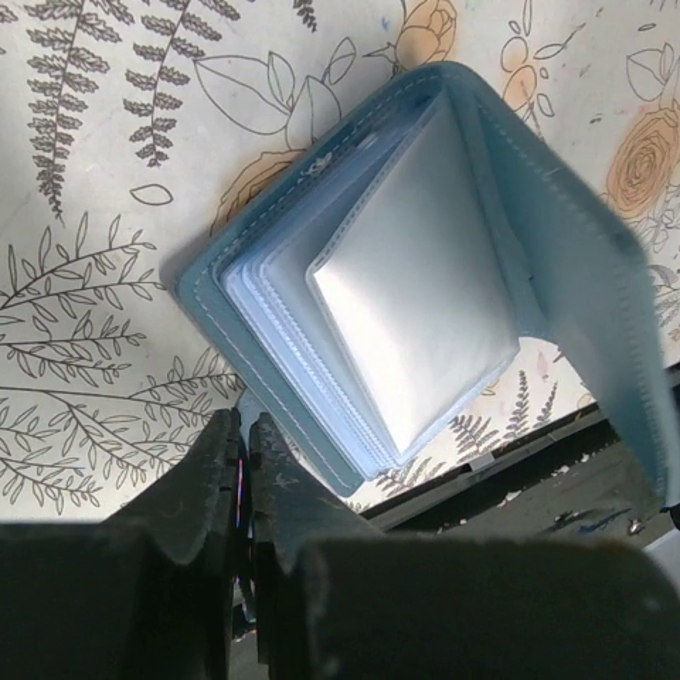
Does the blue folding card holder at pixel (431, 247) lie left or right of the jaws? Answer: right
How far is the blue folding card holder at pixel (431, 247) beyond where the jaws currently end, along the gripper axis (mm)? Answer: 31
